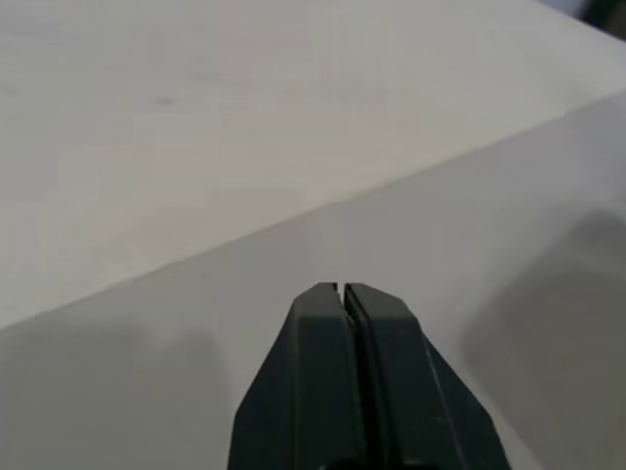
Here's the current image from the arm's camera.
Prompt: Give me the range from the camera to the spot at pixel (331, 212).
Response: 312 millimeters

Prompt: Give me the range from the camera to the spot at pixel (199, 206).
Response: 296 millimeters

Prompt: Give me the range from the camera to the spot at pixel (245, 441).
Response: 61 millimeters

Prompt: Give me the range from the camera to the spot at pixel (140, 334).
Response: 224 millimeters

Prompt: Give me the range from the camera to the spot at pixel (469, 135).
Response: 418 millimeters

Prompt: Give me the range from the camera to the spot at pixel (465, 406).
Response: 65 millimeters

